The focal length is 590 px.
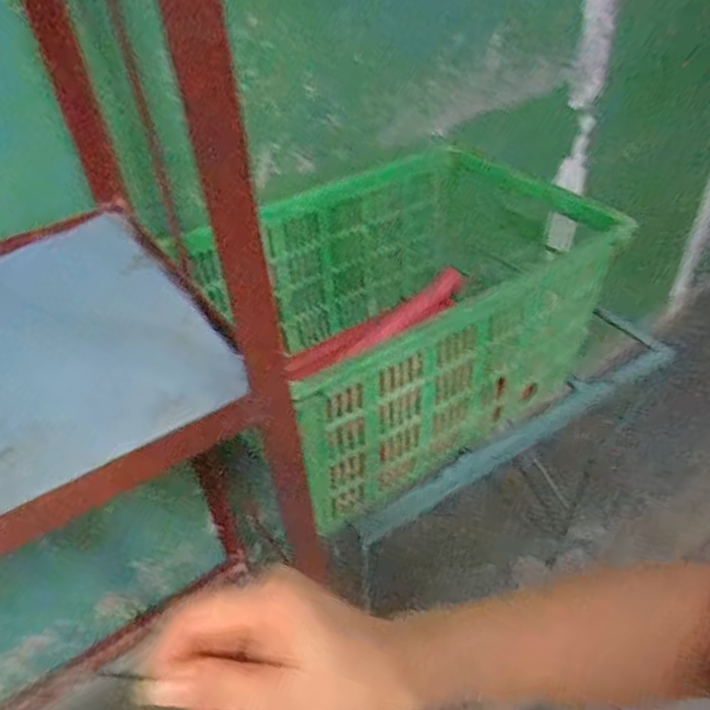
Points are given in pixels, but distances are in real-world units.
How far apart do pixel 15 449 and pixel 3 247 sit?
14.46 inches

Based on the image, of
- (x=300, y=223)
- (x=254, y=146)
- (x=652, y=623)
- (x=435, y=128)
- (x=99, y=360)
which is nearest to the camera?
(x=652, y=623)

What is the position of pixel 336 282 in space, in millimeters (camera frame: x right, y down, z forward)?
(-37, -143, 1168)

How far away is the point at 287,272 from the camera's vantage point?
1.090 meters

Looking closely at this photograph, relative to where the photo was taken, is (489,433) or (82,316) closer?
(82,316)

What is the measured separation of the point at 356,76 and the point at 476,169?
320 millimetres

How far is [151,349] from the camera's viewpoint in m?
0.626

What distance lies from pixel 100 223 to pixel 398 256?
1.930ft

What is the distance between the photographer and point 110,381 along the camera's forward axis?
23.58 inches

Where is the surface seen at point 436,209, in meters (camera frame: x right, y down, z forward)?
(0.158, -0.282, 1.153)

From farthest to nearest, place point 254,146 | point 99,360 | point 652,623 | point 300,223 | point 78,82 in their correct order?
point 300,223, point 254,146, point 78,82, point 99,360, point 652,623

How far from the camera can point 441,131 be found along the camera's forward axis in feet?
3.995

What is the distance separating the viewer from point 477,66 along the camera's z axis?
3.388ft

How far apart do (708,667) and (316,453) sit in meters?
0.508

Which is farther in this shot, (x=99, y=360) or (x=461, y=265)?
(x=461, y=265)

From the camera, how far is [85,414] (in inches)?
22.32

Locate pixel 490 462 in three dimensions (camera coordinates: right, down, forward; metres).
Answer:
(0.236, 0.188, 1.038)

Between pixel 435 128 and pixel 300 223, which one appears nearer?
pixel 300 223

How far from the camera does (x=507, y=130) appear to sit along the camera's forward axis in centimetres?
128.3

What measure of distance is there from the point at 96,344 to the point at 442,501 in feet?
2.082

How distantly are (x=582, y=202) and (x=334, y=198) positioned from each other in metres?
0.423

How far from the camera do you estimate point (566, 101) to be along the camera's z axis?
4.459ft

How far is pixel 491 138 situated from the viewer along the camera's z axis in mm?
1276
